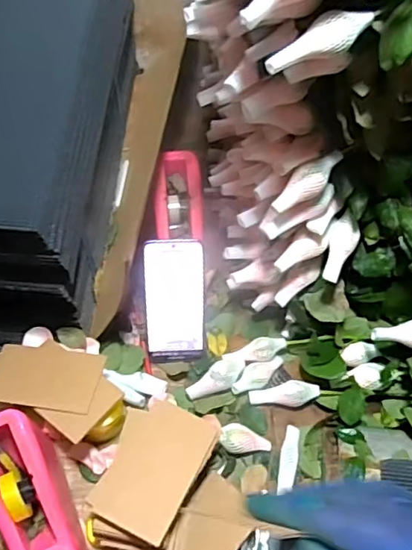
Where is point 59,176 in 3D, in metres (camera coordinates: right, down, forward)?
(-0.153, -0.102, 0.565)

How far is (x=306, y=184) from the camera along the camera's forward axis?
55.6 cm

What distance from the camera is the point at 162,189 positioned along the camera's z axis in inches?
29.21

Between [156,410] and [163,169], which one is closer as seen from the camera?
[156,410]

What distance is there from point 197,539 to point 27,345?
309mm

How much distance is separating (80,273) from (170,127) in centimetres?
40.3

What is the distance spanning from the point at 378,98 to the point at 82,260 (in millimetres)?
373

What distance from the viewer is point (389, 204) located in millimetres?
601

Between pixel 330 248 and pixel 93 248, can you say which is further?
pixel 93 248

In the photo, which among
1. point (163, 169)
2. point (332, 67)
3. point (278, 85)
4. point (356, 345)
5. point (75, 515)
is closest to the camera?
point (332, 67)

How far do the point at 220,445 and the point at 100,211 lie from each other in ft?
1.172

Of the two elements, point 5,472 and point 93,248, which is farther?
point 93,248

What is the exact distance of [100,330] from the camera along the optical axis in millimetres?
698

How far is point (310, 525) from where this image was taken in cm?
35.1

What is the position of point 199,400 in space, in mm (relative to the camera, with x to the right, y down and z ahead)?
(-9, 158, 656)

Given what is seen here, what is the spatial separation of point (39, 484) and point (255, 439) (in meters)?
0.252

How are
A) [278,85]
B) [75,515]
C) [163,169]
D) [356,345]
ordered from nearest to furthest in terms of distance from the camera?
[278,85] → [75,515] → [356,345] → [163,169]

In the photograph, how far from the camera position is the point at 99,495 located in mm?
540

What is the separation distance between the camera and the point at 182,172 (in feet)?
2.482

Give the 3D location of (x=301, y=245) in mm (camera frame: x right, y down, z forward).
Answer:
(108, -33, 615)

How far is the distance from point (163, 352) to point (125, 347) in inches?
2.08

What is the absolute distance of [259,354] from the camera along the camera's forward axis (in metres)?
0.678

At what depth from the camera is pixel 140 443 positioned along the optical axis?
0.581m
